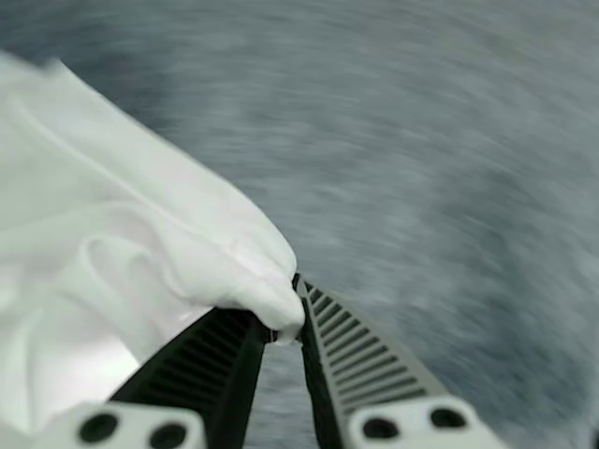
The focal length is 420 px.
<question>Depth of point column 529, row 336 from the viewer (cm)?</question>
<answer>20.5 centimeters.</answer>
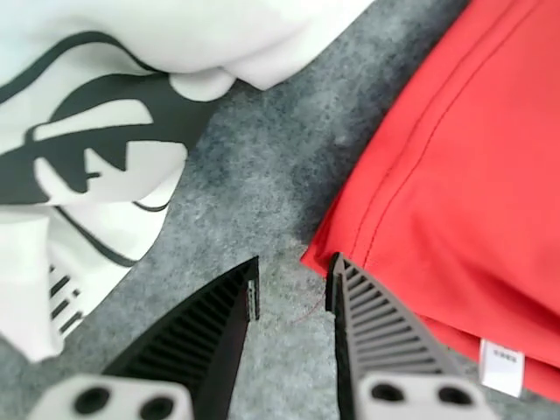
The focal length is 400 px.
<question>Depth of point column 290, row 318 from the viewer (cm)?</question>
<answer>15.1 centimeters.</answer>
